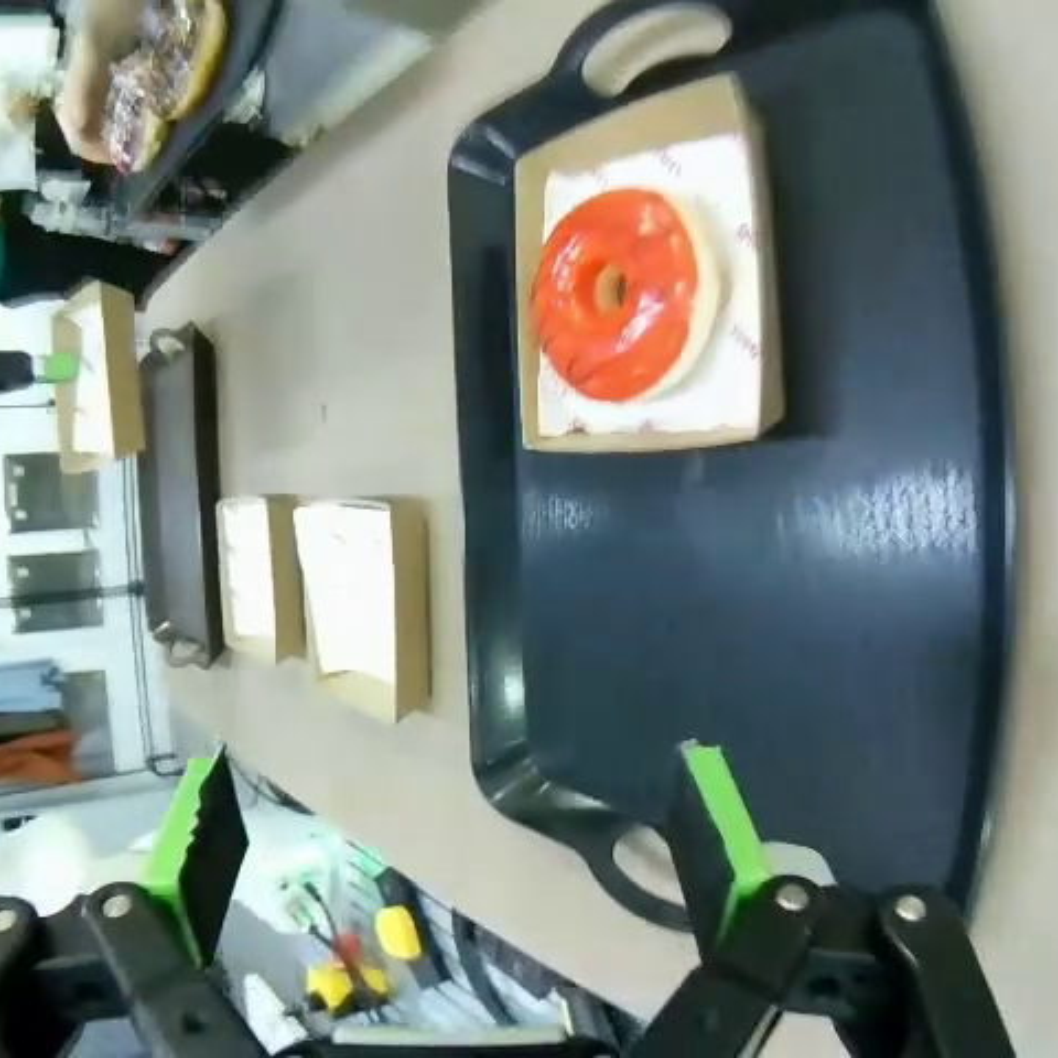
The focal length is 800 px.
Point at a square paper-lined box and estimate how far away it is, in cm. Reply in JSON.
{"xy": [362, 549], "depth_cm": 55.5}
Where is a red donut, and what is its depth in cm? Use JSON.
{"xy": [627, 285], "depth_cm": 30.9}
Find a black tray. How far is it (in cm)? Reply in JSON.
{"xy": [790, 600], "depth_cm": 29.4}
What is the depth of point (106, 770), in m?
3.936
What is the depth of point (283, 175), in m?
0.658
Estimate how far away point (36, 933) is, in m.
0.085
